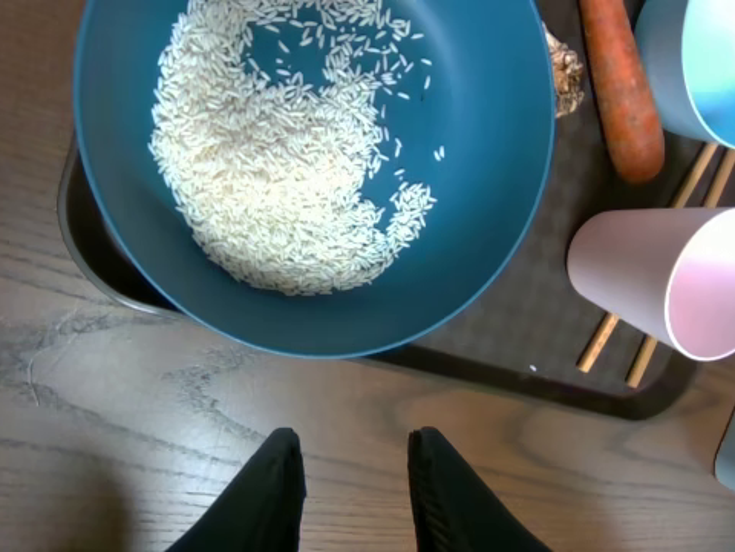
[INFO] pixel x=37, y=218 camera depth: 0.219 m
[INFO] measured depth of pixel x=695, y=324: 0.265 m
[INFO] measured depth of pixel x=334, y=292: 0.258 m
[INFO] Euclidean distance pixel x=284, y=373 to pixel x=37, y=218: 0.140 m
[INFO] more distant of pixel x=284, y=373 / pixel x=253, y=190: pixel x=284, y=373
[INFO] est. distance pixel x=28, y=223 to pixel x=695, y=324: 0.333 m
[INFO] distance from pixel x=253, y=190 to pixel x=375, y=509: 0.212 m
[INFO] lens-to-pixel x=28, y=223 distance: 0.218 m
